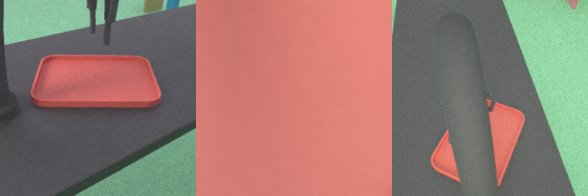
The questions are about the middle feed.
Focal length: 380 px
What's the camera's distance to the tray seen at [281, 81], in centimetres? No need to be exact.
~21 cm
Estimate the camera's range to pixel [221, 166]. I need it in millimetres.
~232 mm
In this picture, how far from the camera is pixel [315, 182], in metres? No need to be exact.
~0.23 m
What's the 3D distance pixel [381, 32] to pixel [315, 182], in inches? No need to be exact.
~4 in
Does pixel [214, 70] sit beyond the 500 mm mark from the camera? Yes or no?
No
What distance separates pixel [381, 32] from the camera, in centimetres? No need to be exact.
~20 cm
